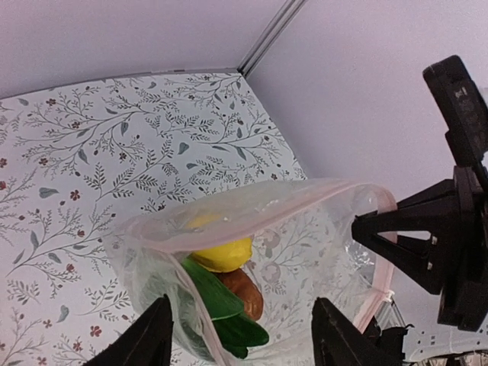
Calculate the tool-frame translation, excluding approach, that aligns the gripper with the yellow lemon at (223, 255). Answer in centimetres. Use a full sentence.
To center the yellow lemon at (223, 255) on the tool axis, the gripper moves 2.0 centimetres left and 9.5 centimetres down.
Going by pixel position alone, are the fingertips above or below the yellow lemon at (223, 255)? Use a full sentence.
In the image, the fingertips are below the yellow lemon at (223, 255).
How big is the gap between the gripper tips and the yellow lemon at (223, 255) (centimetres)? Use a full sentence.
The gap between the jaw tips and the yellow lemon at (223, 255) is about 16.8 centimetres.
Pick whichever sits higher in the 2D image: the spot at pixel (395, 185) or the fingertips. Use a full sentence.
In the 2D image, the spot at pixel (395, 185) appears higher than the fingertips.
